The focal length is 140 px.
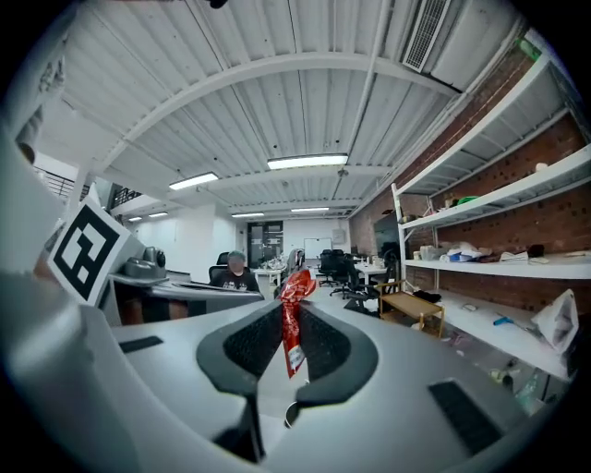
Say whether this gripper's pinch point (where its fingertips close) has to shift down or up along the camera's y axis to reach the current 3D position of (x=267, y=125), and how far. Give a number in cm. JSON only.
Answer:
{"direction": "up", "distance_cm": 157.5}

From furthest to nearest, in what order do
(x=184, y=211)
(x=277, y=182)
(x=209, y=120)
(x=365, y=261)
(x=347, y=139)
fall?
(x=184, y=211), (x=365, y=261), (x=277, y=182), (x=347, y=139), (x=209, y=120)

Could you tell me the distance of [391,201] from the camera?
8.322ft

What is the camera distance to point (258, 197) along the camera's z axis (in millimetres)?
4259

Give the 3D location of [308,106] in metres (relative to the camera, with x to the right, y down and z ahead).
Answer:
(0.178, -1.568, 1.351)

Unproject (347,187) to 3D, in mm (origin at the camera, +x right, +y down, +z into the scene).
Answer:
(1502, -1317, 3688)

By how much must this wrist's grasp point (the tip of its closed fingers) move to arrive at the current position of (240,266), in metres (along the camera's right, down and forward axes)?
(-0.621, 0.319, 1.444)

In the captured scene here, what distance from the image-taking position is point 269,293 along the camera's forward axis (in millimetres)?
3534

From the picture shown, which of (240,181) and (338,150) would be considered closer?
(338,150)

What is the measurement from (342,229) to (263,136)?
12.714 ft

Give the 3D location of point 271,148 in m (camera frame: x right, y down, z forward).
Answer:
(-0.393, -1.460, 2.124)

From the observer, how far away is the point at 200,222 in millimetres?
4124

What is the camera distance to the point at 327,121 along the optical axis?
5.159 feet

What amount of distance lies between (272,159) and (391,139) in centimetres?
196.7

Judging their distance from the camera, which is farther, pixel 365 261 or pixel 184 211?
pixel 184 211

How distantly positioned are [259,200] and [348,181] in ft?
9.277

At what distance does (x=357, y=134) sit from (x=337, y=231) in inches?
132.12

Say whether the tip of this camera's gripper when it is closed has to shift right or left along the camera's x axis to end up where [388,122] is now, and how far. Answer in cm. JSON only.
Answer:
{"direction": "right", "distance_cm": 134.1}

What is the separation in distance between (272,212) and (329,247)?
2295 millimetres

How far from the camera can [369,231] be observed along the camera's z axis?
379.3 centimetres

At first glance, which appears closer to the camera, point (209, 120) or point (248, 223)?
point (209, 120)

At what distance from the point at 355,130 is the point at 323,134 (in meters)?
0.507

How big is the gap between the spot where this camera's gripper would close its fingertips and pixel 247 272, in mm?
1688

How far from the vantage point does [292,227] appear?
192.23 inches

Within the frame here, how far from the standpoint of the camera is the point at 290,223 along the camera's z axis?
4921mm

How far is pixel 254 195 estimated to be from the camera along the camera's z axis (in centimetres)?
412.6

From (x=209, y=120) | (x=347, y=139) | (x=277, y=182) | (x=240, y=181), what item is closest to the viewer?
(x=209, y=120)
